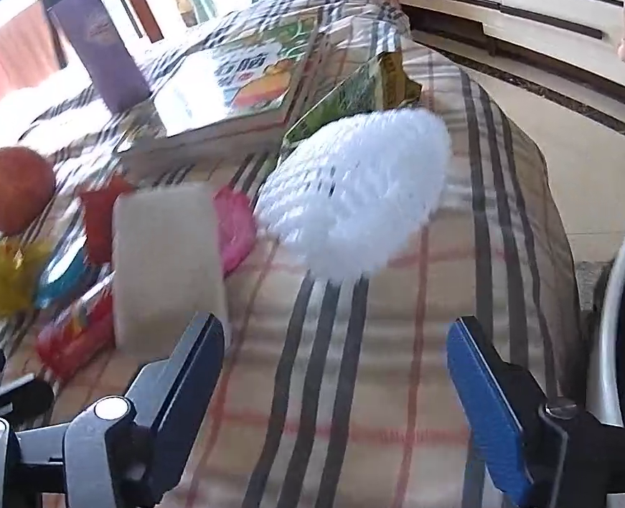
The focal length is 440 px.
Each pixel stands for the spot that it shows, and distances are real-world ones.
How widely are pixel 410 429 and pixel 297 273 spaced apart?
94 millimetres

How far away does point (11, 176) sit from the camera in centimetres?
34.4

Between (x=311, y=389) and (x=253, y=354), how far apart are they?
0.033 metres

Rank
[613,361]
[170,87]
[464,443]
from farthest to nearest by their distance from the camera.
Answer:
1. [170,87]
2. [464,443]
3. [613,361]

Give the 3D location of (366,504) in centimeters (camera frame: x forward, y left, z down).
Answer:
(13.4, -1.7, 8.7)

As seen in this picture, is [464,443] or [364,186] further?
[364,186]

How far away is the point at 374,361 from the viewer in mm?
169

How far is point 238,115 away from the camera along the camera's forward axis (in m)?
0.299

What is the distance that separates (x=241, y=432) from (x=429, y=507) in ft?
0.259

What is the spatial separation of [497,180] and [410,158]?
0.230ft

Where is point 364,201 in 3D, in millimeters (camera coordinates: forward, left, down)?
(172, -20, -21)

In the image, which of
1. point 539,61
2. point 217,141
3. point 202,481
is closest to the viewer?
point 202,481

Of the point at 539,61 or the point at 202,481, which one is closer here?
the point at 202,481

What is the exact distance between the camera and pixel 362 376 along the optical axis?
166 millimetres

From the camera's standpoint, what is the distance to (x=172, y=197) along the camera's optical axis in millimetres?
203

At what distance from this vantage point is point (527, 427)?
0.073 metres

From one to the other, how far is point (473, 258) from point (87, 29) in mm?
469

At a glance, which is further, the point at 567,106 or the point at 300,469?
the point at 567,106

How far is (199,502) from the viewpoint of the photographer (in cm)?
15.0

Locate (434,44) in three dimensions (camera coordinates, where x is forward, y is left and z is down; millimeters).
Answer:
(1384, -427, -727)

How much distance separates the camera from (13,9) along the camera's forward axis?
2.622 m

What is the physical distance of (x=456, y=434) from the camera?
0.445 feet

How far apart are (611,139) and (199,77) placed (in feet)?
3.066
